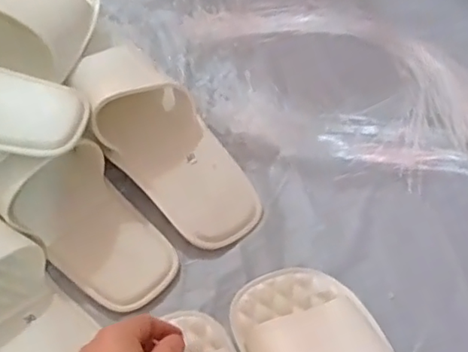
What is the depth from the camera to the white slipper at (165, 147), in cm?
55.6
